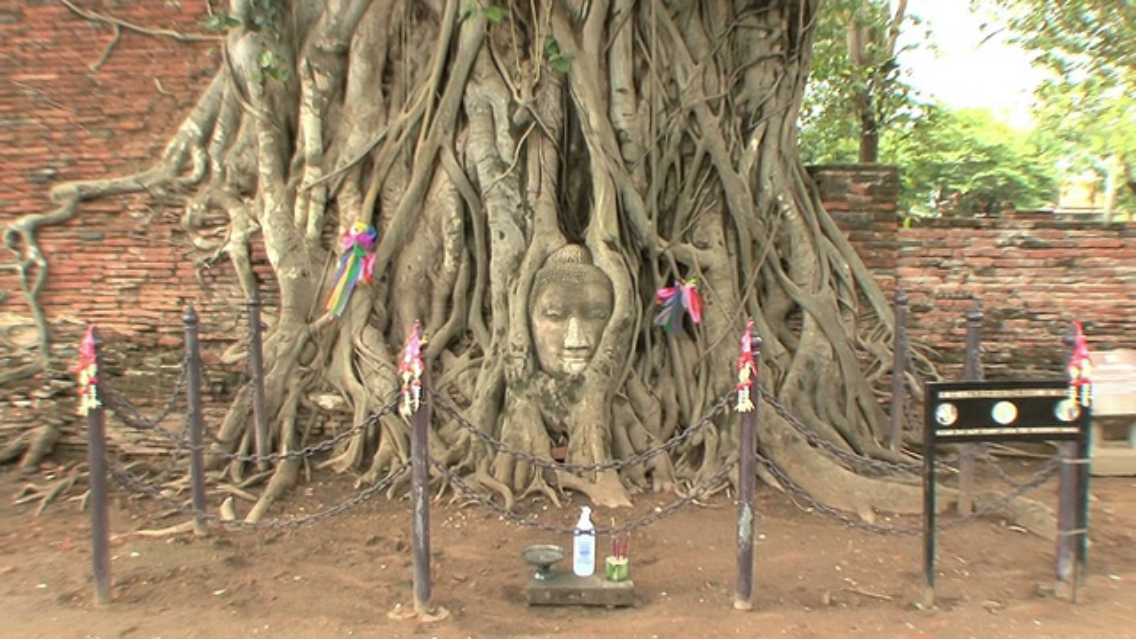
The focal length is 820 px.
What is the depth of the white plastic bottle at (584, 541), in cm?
372.1
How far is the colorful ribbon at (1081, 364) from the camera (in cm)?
358.8
